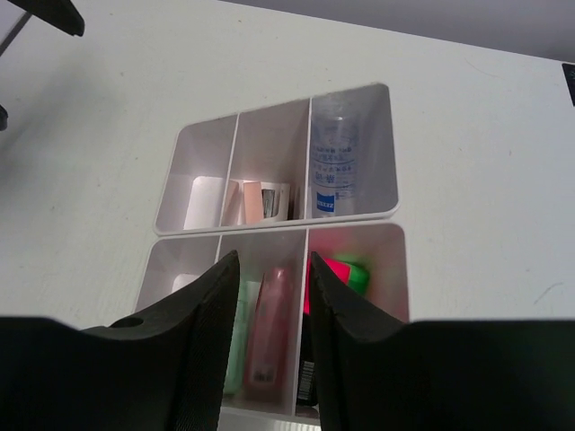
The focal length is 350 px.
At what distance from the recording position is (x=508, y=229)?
339 mm

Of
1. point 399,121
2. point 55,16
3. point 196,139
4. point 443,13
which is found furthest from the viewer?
point 443,13

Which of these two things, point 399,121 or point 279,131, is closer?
point 279,131

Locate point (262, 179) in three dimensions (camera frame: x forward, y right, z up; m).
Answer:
(0.329, -0.023, 0.039)

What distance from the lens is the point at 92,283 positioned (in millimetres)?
285

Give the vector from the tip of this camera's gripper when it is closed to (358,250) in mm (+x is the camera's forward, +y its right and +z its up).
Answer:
(61, 48, -1)

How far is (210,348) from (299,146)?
0.197 meters

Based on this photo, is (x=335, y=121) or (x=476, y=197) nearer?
(x=335, y=121)

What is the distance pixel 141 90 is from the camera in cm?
37.9

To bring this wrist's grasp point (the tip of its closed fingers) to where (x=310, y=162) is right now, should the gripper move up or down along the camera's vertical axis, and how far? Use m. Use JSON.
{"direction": "up", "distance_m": 0.055}

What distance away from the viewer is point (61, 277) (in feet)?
0.935

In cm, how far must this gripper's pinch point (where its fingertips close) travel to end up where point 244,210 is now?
16.6

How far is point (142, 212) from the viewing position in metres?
0.316

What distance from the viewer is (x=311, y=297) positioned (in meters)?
0.124

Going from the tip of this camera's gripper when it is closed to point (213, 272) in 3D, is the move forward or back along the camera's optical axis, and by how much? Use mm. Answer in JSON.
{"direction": "back", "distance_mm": 30}

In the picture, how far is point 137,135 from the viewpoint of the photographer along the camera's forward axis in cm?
35.2

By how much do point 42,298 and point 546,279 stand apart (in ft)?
1.425

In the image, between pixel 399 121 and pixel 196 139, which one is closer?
pixel 196 139

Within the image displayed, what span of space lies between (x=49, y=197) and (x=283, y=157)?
0.705ft

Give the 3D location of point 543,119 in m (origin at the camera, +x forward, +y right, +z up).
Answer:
(0.407, 0.299, 0.118)

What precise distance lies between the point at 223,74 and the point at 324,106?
0.211 m

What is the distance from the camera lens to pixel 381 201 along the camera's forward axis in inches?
8.01

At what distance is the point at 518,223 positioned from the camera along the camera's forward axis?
343 mm

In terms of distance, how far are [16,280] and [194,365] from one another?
284 mm

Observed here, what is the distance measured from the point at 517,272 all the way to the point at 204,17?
0.454 m

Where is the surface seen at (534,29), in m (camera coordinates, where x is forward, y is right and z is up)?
(0.464, 0.329, 0.256)

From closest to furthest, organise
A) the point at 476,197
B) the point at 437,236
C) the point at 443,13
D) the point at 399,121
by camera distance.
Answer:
the point at 437,236
the point at 476,197
the point at 399,121
the point at 443,13
